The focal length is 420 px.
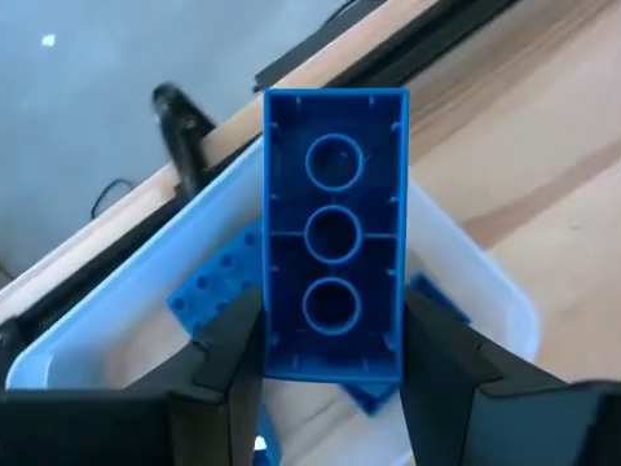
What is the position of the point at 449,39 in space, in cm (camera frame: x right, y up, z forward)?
(7.2, 10.0, 22.1)

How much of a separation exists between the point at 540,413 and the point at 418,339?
32mm

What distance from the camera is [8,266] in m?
1.239

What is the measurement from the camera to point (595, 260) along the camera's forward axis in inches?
8.29

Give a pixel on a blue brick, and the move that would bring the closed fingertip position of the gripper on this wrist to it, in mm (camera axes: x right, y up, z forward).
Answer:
(334, 221), offset (1, 23, -13)

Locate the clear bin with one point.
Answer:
(490,288)

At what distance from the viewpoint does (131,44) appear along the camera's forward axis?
127.4 centimetres

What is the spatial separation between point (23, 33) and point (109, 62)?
1.141 ft

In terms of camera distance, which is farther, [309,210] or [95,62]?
[95,62]

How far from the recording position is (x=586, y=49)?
0.221m

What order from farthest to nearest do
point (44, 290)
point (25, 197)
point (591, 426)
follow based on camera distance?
point (25, 197)
point (44, 290)
point (591, 426)

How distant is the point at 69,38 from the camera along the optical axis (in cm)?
130.5

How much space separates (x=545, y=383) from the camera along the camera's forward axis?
6.3 cm

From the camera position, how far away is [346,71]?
0.218 m

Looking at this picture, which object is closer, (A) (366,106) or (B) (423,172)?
(A) (366,106)

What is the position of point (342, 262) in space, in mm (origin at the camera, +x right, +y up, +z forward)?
(7, -6, 90)

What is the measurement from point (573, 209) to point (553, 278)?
0.036 meters

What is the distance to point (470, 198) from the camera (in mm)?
220

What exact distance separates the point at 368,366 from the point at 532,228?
161 mm
